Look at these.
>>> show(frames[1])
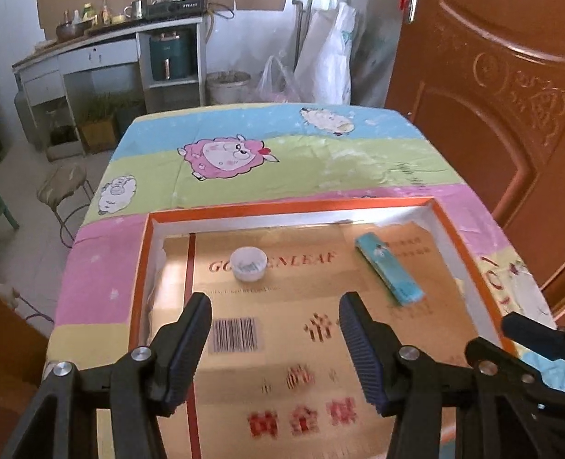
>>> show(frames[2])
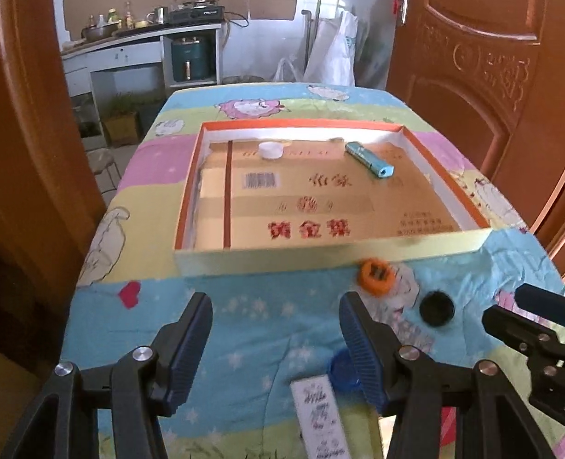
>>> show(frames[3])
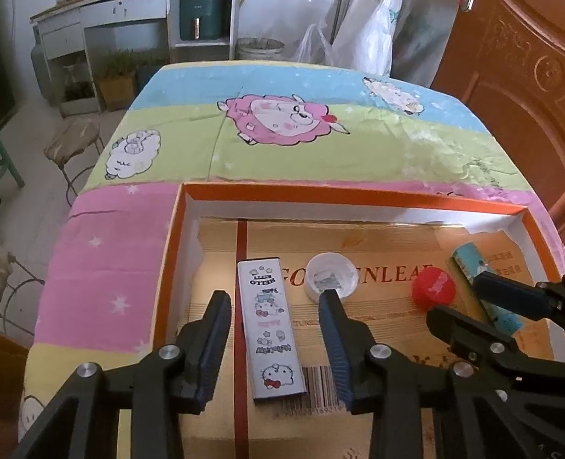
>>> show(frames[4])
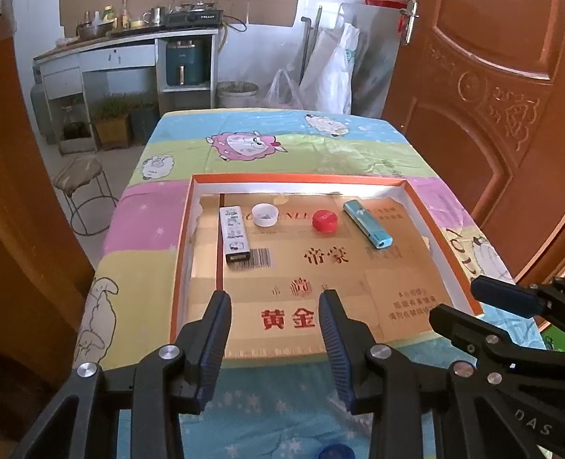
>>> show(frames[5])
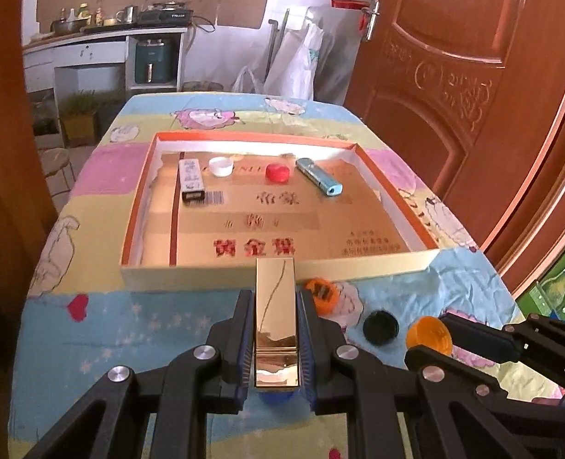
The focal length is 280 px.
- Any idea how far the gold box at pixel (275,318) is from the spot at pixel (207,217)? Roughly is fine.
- 18 centimetres.
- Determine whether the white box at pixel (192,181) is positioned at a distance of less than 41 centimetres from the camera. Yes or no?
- Yes.
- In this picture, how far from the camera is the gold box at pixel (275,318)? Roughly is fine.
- 11 centimetres.
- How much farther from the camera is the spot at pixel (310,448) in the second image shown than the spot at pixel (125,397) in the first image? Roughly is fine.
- 7 centimetres.
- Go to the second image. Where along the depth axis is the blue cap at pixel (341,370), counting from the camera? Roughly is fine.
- 16 centimetres.
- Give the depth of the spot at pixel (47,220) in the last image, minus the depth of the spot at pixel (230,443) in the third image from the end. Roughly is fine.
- 11 centimetres.
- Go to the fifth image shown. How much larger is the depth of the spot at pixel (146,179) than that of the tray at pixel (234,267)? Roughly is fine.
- 7 centimetres.
